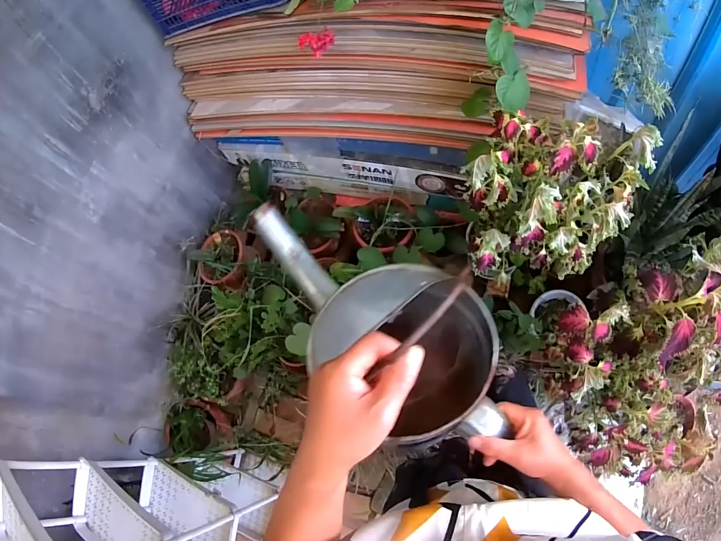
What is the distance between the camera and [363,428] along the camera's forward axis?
255 mm

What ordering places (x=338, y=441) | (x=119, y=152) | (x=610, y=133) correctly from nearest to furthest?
(x=338, y=441)
(x=119, y=152)
(x=610, y=133)

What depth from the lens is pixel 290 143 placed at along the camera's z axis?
1.239 m

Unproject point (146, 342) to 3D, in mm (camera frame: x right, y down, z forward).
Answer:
(-827, 265, 1255)

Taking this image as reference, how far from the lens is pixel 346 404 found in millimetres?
257

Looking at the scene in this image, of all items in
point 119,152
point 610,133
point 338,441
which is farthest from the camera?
point 610,133

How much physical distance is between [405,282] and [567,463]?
289 mm

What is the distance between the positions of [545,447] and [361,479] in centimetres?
93.3

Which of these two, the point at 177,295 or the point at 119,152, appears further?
the point at 177,295

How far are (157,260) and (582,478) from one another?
1393mm

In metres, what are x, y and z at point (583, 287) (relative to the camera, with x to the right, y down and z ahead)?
(0.865, 0.062, 1.285)

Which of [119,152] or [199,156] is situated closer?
[119,152]

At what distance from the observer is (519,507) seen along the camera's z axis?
13.03 inches

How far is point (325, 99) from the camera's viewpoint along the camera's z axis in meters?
1.017

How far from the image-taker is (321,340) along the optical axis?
43.4cm

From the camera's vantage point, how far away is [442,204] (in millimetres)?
1342

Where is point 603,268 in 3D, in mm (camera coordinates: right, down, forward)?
(873, -13, 1159)

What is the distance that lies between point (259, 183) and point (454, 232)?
2.364 ft

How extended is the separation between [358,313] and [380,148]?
85.9 centimetres

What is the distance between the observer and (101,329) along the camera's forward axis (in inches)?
40.00

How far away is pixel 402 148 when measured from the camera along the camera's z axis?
114.9cm

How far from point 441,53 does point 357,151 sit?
495 mm

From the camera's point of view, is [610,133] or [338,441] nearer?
[338,441]
